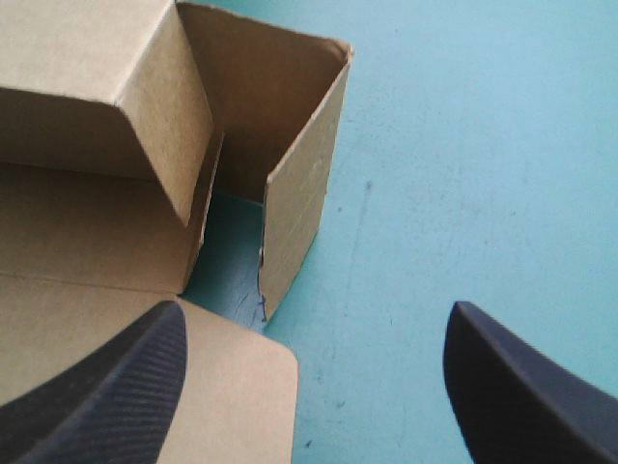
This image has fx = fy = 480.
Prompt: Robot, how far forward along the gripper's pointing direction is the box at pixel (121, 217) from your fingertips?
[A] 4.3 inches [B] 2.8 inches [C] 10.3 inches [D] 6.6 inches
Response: C

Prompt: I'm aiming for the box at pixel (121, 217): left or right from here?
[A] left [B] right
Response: A

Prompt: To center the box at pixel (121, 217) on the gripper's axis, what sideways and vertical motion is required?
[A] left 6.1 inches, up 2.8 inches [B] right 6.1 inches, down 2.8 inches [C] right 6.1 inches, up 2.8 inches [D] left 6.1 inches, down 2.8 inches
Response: D

